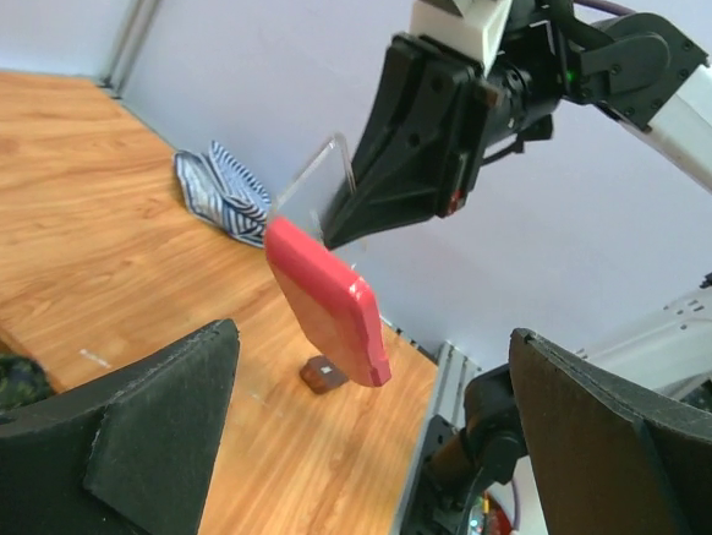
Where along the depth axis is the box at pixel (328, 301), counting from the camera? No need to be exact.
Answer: ~21 cm
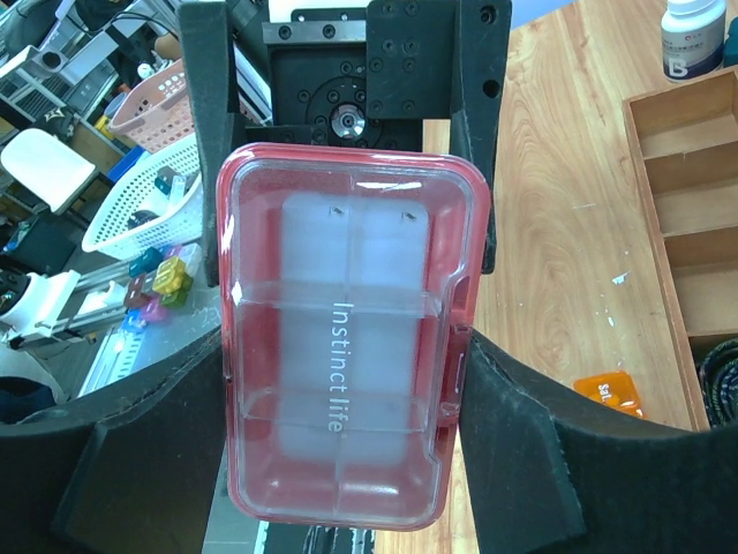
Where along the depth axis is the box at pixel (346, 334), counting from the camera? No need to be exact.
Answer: ~12 cm
